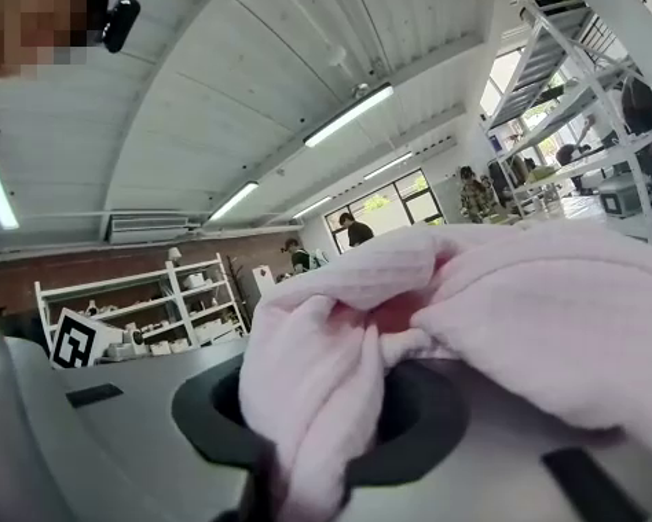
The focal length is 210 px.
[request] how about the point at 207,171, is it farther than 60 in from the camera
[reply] yes
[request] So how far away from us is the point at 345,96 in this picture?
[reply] 2.261 m
